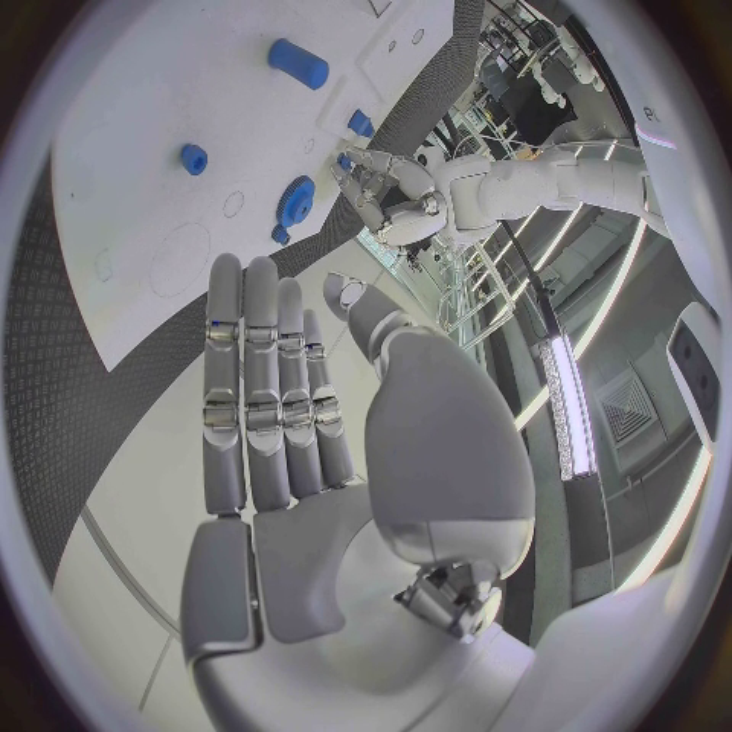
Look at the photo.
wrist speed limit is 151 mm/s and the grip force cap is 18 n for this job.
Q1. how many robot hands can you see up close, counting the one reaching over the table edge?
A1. two

Q2. Can you tell how much farther the camera is from the gear located at (x=292, y=203) than from point (x=182, y=260)? Tell me briefly.
A2. 0.081 meters farther.

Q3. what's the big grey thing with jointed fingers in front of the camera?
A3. it's a robot hand, held open.

Q4. Can you estimate how far the gear located at (x=292, y=203) is from point (x=275, y=226)? Tell me briefly.
A4. Around 0.040 meters.

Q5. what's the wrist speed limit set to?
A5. 151 mm/s

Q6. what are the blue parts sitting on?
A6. most of them are lying on the white tabletop.

Q7. I'd like the distance from the camera to point (x=275, y=226). Answer in a sentence.
A7. I'd estimate 0.240 meters.

